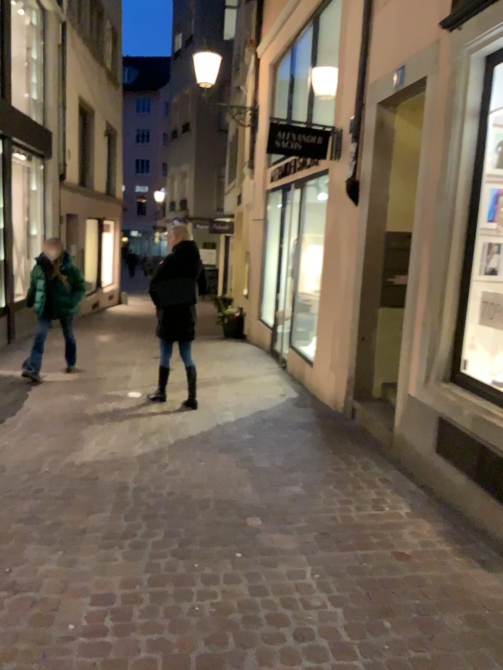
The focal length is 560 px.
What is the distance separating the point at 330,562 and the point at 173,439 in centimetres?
204

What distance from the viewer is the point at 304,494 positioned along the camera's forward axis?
3.40m

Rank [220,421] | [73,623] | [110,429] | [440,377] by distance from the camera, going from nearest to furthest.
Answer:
1. [73,623]
2. [440,377]
3. [110,429]
4. [220,421]

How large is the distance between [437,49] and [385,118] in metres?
1.14

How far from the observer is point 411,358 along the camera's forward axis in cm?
390

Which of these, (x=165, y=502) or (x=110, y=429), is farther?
(x=110, y=429)

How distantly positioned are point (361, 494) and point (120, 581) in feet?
5.24

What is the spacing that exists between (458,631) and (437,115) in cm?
291

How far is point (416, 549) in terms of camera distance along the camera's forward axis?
2748 mm

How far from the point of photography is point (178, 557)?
8.57 ft

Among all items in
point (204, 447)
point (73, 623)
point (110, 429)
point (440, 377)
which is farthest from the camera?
point (110, 429)

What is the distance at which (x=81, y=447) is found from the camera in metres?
4.06

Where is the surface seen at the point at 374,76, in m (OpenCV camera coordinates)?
(1.04, -2.10, 4.68)

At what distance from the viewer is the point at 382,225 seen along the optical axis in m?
4.90

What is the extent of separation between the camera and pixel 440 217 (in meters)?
3.57

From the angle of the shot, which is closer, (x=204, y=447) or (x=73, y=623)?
(x=73, y=623)

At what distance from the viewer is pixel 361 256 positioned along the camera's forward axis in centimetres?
493

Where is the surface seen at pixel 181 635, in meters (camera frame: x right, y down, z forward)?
(-0.26, 1.14, 2.07)

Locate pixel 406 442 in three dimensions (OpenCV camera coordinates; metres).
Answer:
(1.08, 0.80, 3.89)

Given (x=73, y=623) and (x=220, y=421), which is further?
(x=220, y=421)

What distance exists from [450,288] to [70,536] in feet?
8.64

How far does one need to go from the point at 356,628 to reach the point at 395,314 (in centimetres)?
318

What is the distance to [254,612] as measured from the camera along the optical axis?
2.21 meters
